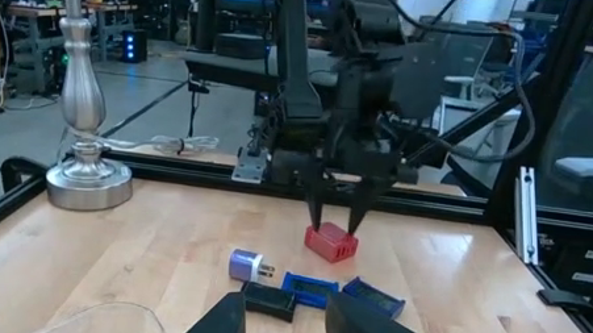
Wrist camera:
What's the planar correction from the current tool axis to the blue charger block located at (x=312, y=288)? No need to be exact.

Right by 64 mm and down by 166 mm

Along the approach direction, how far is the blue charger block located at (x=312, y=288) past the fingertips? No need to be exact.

330 mm

